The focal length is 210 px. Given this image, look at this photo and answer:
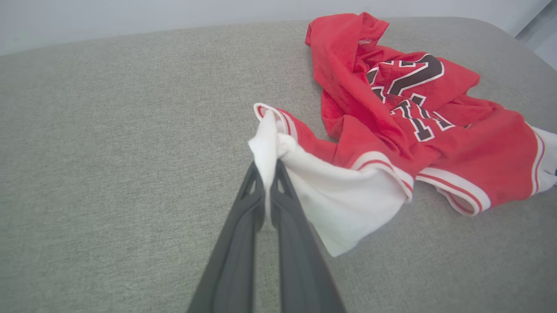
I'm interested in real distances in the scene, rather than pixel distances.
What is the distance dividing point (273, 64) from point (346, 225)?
23.6 cm

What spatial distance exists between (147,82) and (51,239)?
0.18 metres

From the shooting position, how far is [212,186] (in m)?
0.19

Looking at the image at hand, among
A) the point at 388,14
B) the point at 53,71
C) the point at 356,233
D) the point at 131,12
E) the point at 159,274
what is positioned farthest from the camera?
the point at 388,14

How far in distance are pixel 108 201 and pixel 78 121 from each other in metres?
0.11

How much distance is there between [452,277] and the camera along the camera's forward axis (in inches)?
7.03

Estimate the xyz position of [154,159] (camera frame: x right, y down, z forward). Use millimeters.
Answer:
(-118, 9, 202)

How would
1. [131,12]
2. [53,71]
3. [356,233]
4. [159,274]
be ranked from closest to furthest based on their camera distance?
[356,233]
[159,274]
[53,71]
[131,12]

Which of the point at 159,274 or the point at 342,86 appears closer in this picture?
the point at 159,274

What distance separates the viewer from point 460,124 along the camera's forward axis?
22.0 cm

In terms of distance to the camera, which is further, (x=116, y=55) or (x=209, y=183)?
(x=116, y=55)

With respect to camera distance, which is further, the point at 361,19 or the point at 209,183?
the point at 361,19

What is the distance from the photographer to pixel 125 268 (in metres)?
0.16

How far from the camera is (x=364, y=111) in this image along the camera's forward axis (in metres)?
0.21

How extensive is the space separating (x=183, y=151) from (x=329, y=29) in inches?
8.47

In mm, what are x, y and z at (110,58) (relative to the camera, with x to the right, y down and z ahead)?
(-231, -128, 287)

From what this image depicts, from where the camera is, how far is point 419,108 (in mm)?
220

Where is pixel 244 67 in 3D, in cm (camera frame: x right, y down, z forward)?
(-4.4, -11.0, 28.2)

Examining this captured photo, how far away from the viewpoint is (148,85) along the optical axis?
255mm

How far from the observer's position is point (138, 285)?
154 millimetres

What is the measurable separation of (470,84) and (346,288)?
237 mm

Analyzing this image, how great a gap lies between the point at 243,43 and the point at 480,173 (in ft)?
1.06

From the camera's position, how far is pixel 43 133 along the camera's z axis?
213mm
